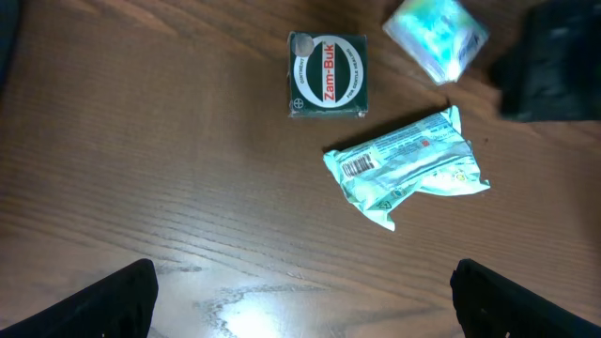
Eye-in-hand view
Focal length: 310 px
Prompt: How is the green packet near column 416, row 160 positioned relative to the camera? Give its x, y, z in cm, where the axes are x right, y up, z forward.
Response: 8.9, 0.8, 24.0

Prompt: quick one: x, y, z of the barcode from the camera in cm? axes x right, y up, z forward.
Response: 4.5, 0.4, 24.4

